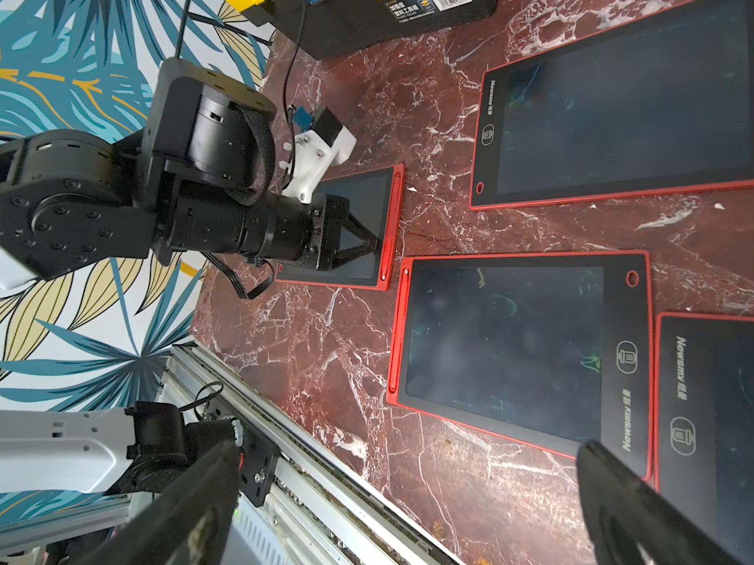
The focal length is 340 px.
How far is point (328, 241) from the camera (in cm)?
30.7
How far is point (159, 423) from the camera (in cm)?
39.5
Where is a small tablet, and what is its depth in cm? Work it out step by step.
Position in the image: (519, 354)
Endpoints: (390, 360), (650, 363)
Size in the image = sqrt((650 - 390)^2 + (363 - 360)^2) = 260 px
Physical size ≈ 22.3 cm
Depth = focal length * physical size / size in the image = 340 * 22.3 / 260 = 29.2 cm
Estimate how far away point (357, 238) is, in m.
0.404
